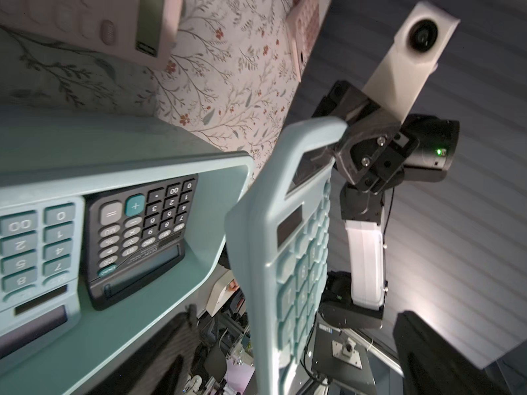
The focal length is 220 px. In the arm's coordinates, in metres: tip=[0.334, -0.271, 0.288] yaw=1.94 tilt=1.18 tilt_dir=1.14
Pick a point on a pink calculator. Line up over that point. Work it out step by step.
Pink calculator: at (129, 29)
Where the gripper would land: (91, 179)
Gap right in the image ≈ 0.111 m
Gap up in the image ≈ -0.024 m, after correcting for the viewing angle (in raw pixels, the point is above the landing spot)
Image right, in the arm's axes = (cos(yaw), sin(yaw)) = (cos(1.94), sin(1.94)) = (-0.361, 0.933)
Image up, in the arm's axes = (-sin(yaw), cos(yaw)) = (-0.933, -0.361)
Move = gap right × image right + gap up × image up = 0.111 × (-0.361, 0.933) + (-0.024) × (-0.933, -0.361) = (-0.018, 0.112) m
Goal = tip + move = (0.334, -0.271) + (-0.018, 0.112) = (0.316, -0.159) m
Distance to move = √((-0.018)² + 0.112²) = 0.113 m
Lined up before the move (within 0.02 m)? 0.113 ≥ 0.02, so no
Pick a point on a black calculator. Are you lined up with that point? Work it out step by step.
Black calculator: at (136, 221)
Where the gripper would land: (91, 179)
Gap right in the image ≈ -0.019 m, after correcting for the viewing angle (in raw pixels, the point is right of the landing spot)
Gap up in the image ≈ -0.118 m
Image right, in the arm's axes = (cos(yaw), sin(yaw)) = (cos(1.94), sin(1.94)) = (-0.361, 0.933)
Image up, in the arm's axes = (-sin(yaw), cos(yaw)) = (-0.933, -0.361)
Move = gap right × image right + gap up × image up = -0.019 × (-0.361, 0.933) + (-0.118) × (-0.933, -0.361) = (0.117, 0.025) m
Goal = tip + move = (0.334, -0.271) + (0.117, 0.025) = (0.451, -0.246) m
Distance to move = √(0.117² + 0.025²) = 0.120 m
Lined up (within 0.02 m)? 0.120 ≥ 0.02, so no
